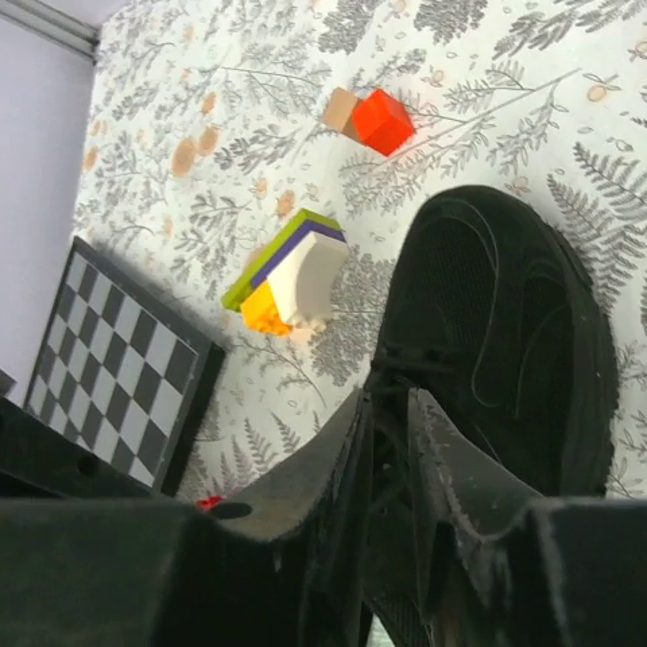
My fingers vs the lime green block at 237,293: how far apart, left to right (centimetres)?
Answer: It's 10.6 centimetres left.
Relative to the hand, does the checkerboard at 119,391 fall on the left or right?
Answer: Left for the checkerboard at 119,391.
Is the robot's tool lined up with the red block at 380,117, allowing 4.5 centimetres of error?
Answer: No.
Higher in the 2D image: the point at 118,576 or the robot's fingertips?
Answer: The robot's fingertips are higher in the 2D image.
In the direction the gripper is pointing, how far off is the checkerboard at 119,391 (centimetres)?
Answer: 20.5 centimetres in the pointing direction.
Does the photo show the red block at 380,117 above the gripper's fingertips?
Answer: Yes.
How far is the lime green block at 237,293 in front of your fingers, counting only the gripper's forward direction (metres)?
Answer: Looks like 0.196 metres.
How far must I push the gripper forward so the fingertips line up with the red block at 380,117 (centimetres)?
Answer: 24.0 centimetres from the fingertips.
